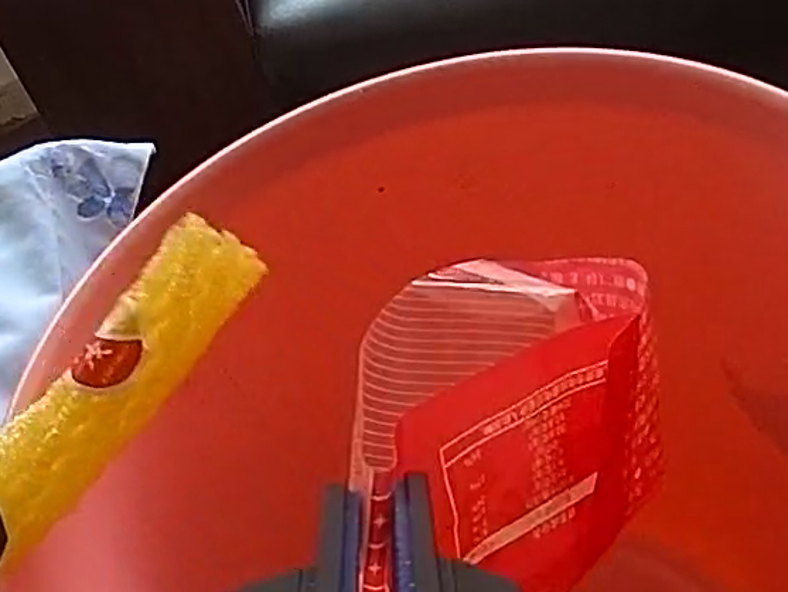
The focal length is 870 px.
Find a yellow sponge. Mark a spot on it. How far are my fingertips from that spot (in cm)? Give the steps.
Where the fingertips would meet: at (376, 519), depth ≈ 12.9 cm
Yellow sponge: at (54, 448), depth ≈ 13.6 cm
Ahead = object depth - fingertip depth = 13.6 - 12.9 = 0.7 cm
Right of the fingertips ≈ -5.3 cm
Down from the fingertips ≈ -0.9 cm
Distance = √(ahead² + right² + down²) = √(0.7² + (-5.3)² + (-0.9)²) = 5.4 cm
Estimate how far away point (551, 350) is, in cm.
13.6
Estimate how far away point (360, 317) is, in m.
0.263
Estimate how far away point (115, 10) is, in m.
0.589
